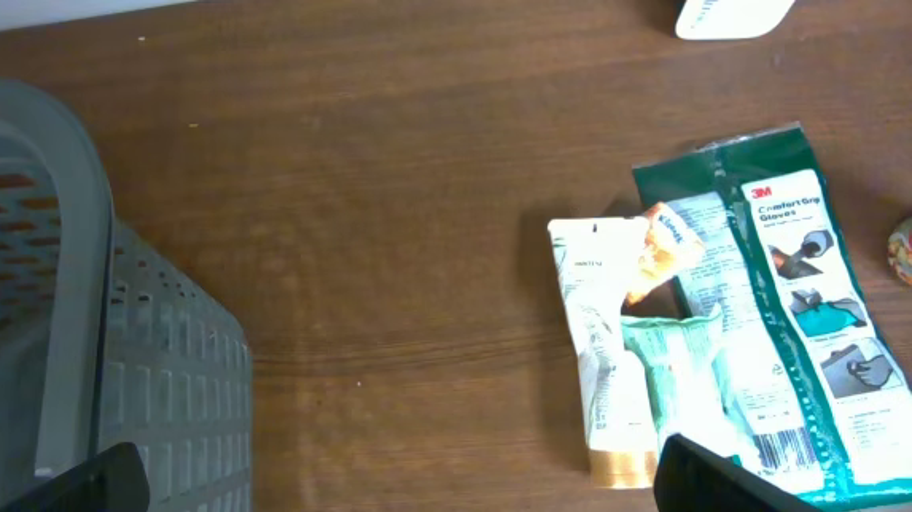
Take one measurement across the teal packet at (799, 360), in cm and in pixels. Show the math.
Physical size ≈ 30.6 cm
Opposite edges: (721, 142), (853, 509)
Size in pixels = √((853 - 721)² + (509 - 142)²) = 390 px
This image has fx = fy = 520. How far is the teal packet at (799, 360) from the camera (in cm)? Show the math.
Depth = focal length × physical size / size in pixels = 520 × 30.6 / 390 = 40.8 cm
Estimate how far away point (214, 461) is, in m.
0.34
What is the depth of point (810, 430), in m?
0.38
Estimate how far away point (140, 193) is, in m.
0.50
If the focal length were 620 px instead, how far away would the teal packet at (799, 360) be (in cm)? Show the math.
Depth = focal length × physical size / size in pixels = 620 × 30.6 / 390 = 48.6 cm
